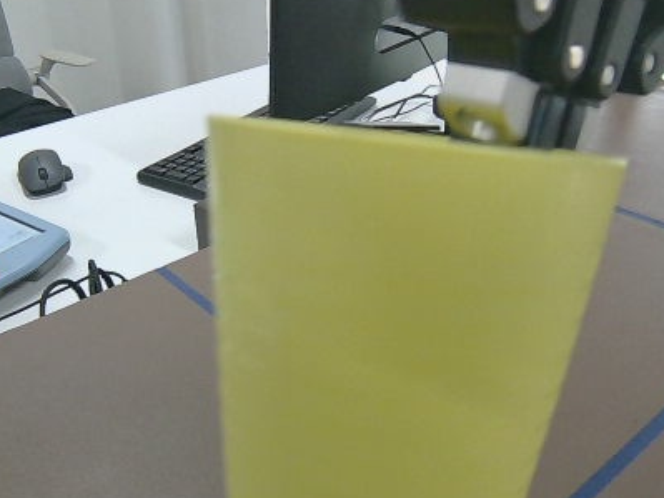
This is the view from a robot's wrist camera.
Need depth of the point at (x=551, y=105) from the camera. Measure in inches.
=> Around 7.5 inches.
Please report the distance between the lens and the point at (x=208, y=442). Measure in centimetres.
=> Around 50.6 centimetres.
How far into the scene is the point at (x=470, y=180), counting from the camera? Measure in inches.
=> Around 6.3 inches.
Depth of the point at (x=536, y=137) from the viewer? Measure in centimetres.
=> Around 19.0 centimetres.
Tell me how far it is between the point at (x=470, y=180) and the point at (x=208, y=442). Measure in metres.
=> Around 0.390 metres.
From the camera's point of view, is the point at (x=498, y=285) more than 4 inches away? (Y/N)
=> Y.
